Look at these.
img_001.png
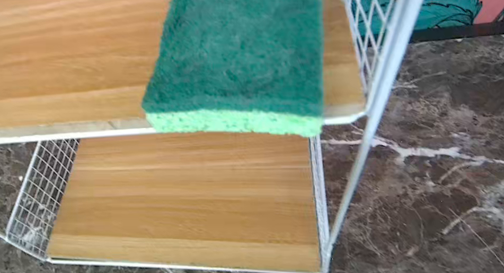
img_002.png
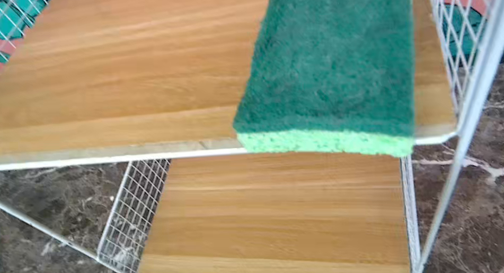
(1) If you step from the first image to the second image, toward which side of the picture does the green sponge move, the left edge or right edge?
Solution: Right edge.
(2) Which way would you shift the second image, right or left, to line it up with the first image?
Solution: Left.
